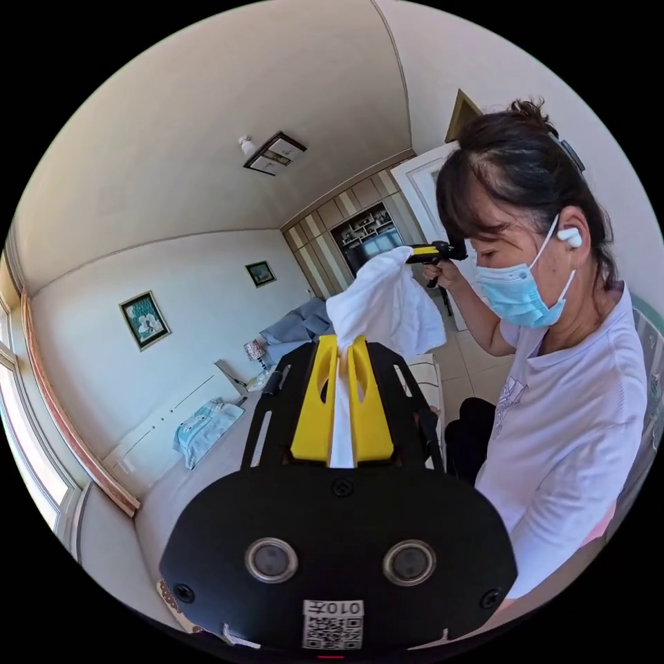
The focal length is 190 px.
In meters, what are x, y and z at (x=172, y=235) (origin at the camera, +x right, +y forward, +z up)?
(-2.333, 1.977, 1.489)

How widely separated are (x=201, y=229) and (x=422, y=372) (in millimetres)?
3478

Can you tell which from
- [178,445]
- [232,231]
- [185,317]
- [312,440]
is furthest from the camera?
[232,231]

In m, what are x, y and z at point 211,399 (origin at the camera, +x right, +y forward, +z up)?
(-1.468, 2.005, -0.728)

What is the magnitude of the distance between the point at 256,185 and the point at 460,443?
3.434 meters

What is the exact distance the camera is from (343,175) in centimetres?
289.5

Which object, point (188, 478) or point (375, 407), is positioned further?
point (188, 478)

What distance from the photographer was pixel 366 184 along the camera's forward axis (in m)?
3.067

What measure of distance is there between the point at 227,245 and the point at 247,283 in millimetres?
775

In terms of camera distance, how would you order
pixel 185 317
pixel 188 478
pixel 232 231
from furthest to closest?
pixel 232 231 → pixel 185 317 → pixel 188 478

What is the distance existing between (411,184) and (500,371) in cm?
211.5

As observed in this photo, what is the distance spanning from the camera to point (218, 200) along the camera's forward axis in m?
1.990

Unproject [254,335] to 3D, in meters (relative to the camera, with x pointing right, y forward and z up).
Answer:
(-1.237, 2.896, 0.058)

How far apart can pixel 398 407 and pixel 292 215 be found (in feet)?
15.548

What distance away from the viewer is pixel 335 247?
3.937 m

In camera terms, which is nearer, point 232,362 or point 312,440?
point 312,440

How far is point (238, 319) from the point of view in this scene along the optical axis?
273.2 centimetres

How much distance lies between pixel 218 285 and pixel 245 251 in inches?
38.32

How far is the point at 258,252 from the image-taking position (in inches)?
133.45

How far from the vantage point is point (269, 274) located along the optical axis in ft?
11.479

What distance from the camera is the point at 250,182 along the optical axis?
6.530 ft

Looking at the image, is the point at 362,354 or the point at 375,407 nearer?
the point at 375,407

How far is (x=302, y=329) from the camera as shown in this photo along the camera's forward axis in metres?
3.289
